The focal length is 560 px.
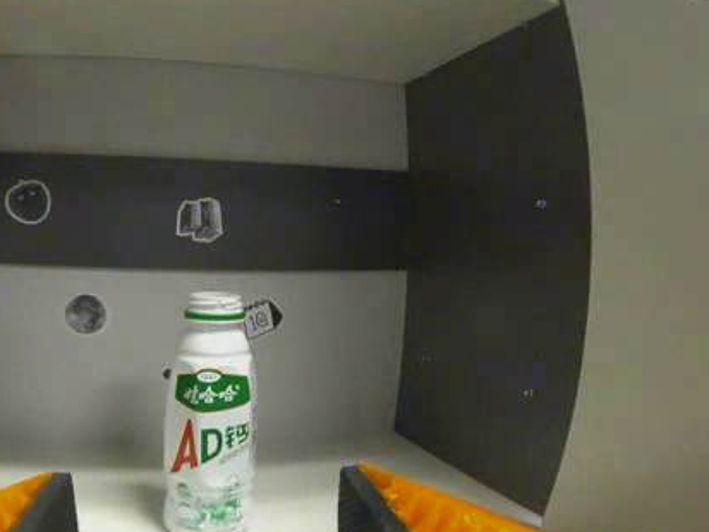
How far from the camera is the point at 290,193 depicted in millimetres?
592

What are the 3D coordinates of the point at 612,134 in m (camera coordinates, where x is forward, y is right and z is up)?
(0.342, 0.184, 0.094)

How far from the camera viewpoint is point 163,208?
0.531m

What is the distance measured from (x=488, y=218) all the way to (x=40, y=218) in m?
0.432

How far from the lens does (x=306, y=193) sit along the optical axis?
1.968 feet

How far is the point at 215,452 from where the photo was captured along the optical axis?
1.135ft

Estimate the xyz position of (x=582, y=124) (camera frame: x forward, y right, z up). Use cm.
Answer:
(38.2, 18.0, 11.3)

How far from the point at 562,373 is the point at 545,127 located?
21.6cm

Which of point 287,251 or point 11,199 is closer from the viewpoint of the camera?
point 11,199

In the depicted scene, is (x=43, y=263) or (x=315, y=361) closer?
(x=43, y=263)

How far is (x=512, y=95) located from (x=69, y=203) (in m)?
0.440

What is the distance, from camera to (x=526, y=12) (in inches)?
16.04

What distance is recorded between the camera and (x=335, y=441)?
0.595 meters

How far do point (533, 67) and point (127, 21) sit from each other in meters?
0.346

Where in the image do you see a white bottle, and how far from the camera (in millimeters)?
(208, 417), 342 millimeters

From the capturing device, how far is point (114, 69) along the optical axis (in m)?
0.497

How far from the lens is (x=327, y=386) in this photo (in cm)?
61.9

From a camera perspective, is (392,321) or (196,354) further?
(392,321)
